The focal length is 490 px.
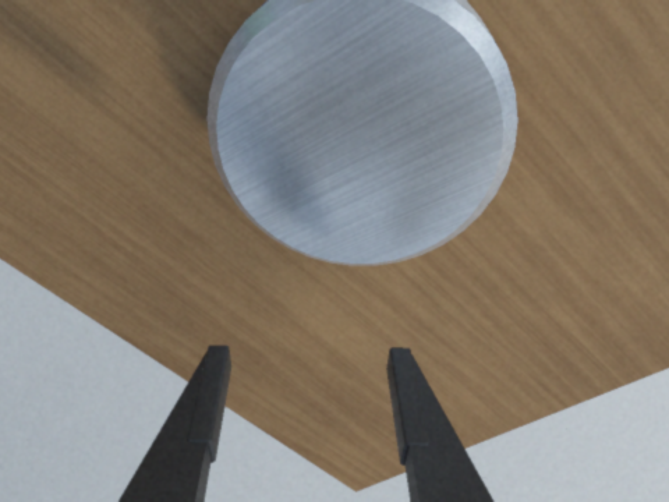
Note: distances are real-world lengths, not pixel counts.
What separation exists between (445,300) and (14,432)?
0.979 feet

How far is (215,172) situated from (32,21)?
0.250ft

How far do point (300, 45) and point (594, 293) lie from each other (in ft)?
0.49

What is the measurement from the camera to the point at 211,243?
0.666 ft

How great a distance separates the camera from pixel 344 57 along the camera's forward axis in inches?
4.74

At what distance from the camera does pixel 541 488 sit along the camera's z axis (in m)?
0.28

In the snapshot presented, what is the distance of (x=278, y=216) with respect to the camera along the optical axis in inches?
5.89

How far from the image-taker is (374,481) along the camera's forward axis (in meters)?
0.29

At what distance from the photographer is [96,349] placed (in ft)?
0.83

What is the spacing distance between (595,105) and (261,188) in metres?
0.10

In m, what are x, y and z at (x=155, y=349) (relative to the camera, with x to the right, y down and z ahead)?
(-0.092, 0.050, 0.247)

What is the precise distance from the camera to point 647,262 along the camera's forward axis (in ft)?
0.61

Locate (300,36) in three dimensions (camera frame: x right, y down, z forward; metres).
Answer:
(-0.008, -0.052, 0.119)

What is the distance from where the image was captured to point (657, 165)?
0.539ft
